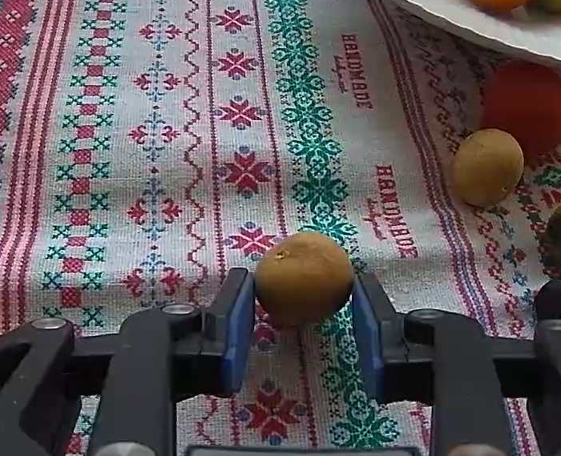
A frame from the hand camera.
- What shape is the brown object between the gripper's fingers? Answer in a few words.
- Round, roughly a ball
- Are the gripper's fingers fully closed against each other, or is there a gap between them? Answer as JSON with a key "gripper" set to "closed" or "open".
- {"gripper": "open"}
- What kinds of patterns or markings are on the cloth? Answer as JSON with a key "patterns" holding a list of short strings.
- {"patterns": ["flower-like motifs", "stripes", "zigzag or wavy lines", "checkered squares", "printed words"]}
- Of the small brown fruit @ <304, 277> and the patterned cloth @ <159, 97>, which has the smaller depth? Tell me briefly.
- Should be the small brown fruit.
